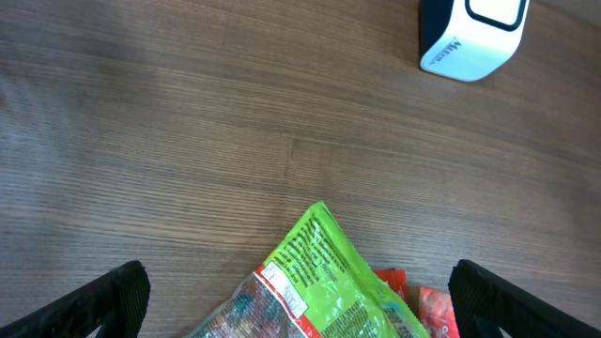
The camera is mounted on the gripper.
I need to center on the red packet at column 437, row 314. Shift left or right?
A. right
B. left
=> A
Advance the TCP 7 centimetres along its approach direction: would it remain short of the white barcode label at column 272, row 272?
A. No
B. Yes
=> B
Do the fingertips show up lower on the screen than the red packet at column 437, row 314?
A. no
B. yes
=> A
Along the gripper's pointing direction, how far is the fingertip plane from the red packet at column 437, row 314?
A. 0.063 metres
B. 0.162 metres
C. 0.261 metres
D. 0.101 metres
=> D
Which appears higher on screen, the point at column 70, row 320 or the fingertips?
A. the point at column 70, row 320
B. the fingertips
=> B
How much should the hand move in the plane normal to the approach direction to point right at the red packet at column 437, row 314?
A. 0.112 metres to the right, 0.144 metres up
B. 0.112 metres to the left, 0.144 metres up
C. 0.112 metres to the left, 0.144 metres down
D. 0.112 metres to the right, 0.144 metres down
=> D
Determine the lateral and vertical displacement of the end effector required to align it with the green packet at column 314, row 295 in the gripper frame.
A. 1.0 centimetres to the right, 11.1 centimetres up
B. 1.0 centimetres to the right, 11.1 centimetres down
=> B
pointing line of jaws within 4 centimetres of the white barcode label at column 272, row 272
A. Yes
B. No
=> B
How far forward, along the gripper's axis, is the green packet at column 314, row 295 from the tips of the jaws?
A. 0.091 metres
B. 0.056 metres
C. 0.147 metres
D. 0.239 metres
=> A
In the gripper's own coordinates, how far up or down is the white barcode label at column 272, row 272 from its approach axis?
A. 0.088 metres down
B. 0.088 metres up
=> A
